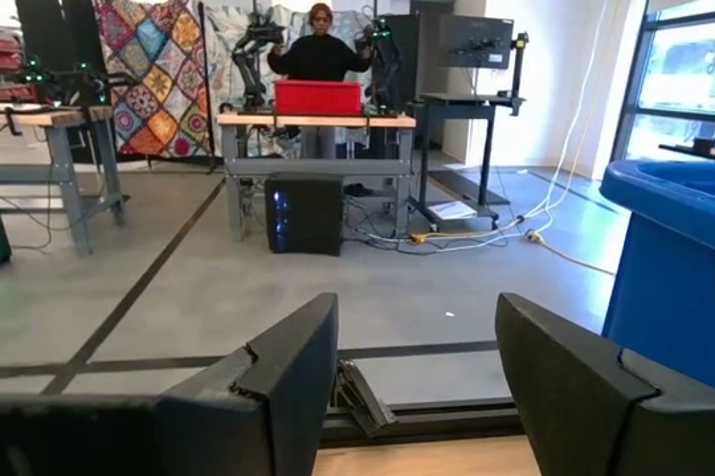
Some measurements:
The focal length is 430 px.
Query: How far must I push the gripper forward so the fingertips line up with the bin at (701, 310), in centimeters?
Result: Approx. 6.2 cm
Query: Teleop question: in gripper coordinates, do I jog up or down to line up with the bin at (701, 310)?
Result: Down
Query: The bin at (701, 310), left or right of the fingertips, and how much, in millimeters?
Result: 128 mm right
